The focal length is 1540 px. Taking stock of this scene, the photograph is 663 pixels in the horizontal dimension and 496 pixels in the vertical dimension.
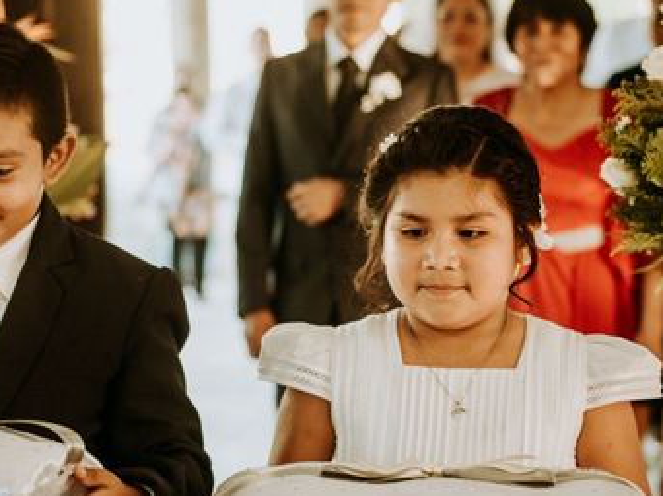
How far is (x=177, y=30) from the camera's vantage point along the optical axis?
12503 mm

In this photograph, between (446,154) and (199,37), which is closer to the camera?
(446,154)

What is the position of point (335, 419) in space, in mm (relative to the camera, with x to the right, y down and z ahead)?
(5, 205, 1840)

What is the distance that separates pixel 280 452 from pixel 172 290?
0.24 metres

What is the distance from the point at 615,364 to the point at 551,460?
142 millimetres

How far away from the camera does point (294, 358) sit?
185 centimetres

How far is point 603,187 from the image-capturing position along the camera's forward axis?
362 cm

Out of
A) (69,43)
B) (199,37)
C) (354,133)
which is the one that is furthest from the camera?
(199,37)

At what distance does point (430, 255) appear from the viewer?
1.76m

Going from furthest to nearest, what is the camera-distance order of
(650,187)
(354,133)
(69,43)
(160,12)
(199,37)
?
1. (160,12)
2. (199,37)
3. (69,43)
4. (354,133)
5. (650,187)

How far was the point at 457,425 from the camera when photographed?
1.80m

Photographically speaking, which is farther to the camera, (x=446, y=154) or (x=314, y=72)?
(x=314, y=72)

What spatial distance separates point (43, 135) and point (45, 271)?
16 cm

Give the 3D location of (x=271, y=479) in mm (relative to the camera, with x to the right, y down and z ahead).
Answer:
(-62, 238, 1583)

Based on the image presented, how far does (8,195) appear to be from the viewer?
5.54ft

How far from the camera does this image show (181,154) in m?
10.8

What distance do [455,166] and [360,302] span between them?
1.45 metres

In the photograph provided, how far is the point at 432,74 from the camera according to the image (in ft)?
11.7

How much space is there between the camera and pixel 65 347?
1.69 meters

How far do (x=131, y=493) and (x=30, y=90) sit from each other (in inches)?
18.6

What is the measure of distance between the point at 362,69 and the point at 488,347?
1.80 meters

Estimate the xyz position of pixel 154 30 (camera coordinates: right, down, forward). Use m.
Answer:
(-1.68, -2.07, 14.78)

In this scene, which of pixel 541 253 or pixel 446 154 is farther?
pixel 541 253
